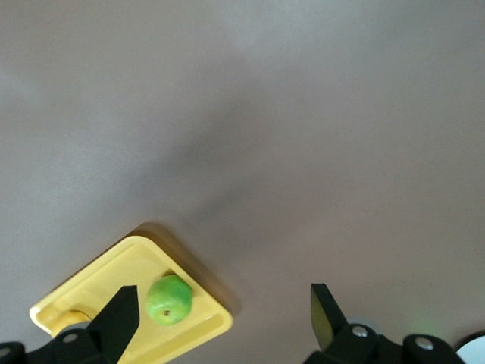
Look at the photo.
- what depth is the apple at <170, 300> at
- 49.2 centimeters
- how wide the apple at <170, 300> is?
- 8.2 centimeters
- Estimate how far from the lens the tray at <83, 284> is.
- 56.4 centimeters
